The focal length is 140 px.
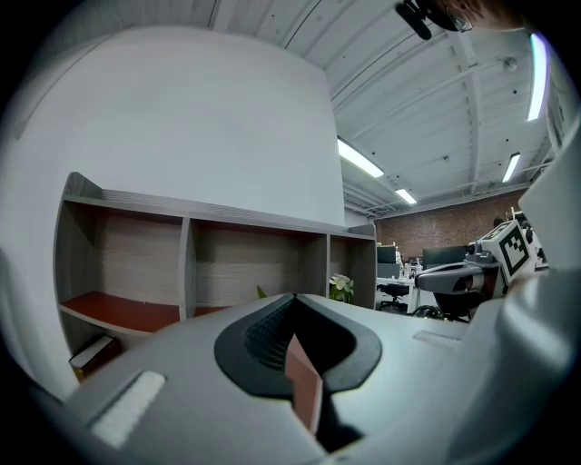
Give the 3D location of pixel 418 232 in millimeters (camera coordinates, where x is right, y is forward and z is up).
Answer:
(3993, 3409, -120)

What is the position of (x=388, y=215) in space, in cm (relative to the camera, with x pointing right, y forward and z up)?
(336.3, 422.8, 47.3)

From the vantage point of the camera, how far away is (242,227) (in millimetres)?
283

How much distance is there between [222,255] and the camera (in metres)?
0.331

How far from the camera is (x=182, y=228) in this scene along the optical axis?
0.186 metres

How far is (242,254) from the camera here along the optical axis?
14.03 inches

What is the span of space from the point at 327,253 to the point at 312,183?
0.310m

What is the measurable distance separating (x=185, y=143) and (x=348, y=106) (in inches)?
71.44

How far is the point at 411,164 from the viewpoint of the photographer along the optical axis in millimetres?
2036

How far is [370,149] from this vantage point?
1917mm

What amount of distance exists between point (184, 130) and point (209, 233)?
0.345m

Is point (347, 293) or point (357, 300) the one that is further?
point (357, 300)

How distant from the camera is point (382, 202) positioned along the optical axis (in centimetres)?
387.5

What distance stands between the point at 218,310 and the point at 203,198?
292 mm

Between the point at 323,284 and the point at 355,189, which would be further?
the point at 355,189

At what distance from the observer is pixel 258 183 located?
1.355ft

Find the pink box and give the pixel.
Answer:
(304, 386)

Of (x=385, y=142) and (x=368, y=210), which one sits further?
(x=368, y=210)
